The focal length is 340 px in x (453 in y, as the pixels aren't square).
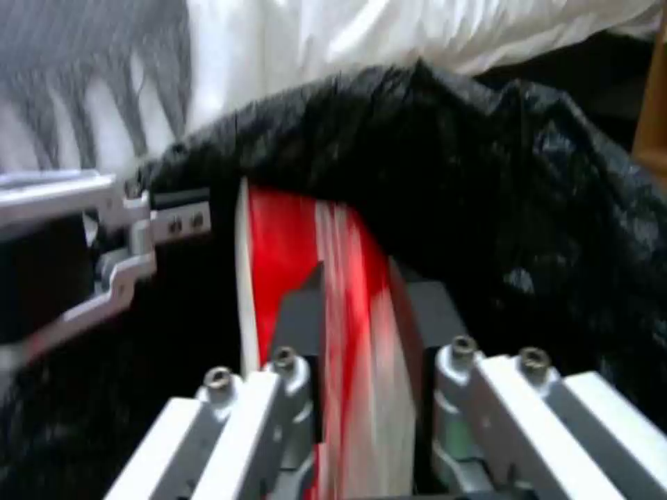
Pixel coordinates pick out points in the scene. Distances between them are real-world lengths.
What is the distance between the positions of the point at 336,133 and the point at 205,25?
339 mm

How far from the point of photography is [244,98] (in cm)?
46.7

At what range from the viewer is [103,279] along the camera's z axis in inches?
5.93

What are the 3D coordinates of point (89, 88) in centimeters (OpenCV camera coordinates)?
(-27.8, -13.5, 38.8)

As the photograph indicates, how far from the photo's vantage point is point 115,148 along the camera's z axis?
41.1cm

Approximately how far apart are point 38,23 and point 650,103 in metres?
1.190

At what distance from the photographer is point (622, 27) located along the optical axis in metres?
0.767

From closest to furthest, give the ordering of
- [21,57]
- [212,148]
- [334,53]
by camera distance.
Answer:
[212,148], [21,57], [334,53]

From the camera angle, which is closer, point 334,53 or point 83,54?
point 83,54

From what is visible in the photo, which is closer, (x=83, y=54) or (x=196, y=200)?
(x=196, y=200)

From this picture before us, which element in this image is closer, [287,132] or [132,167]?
[287,132]

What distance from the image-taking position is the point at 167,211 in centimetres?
17.0

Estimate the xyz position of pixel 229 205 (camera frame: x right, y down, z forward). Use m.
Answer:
(-0.054, -0.016, 0.179)

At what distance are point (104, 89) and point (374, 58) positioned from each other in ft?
1.189

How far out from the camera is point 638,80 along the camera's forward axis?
913 mm

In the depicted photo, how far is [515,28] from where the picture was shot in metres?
0.638

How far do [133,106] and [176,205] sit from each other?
30.5 cm

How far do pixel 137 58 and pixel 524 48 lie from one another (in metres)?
0.674

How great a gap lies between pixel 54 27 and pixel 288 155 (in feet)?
1.215

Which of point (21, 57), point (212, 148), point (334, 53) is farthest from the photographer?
point (334, 53)

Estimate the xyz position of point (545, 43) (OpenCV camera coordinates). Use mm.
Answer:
(426, -308, 692)

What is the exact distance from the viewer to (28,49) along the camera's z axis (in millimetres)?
364

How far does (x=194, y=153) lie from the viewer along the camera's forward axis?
16.9cm
